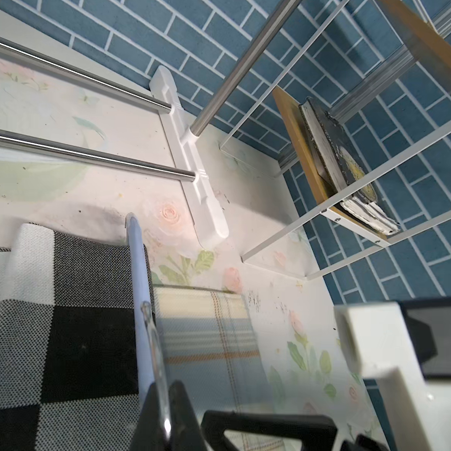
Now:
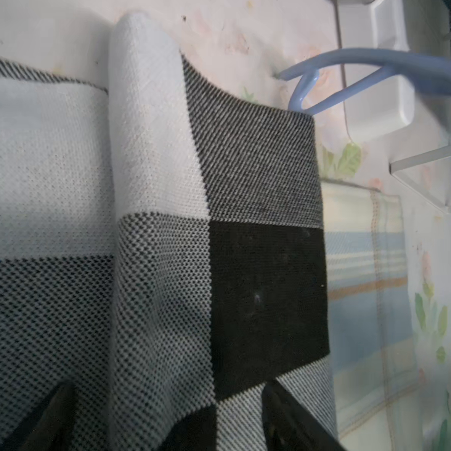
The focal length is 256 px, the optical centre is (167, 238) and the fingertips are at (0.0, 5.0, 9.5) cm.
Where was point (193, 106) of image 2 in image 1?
[59, 253]
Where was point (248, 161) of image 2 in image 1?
[90, 277]
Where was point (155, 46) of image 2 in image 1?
[32, 233]
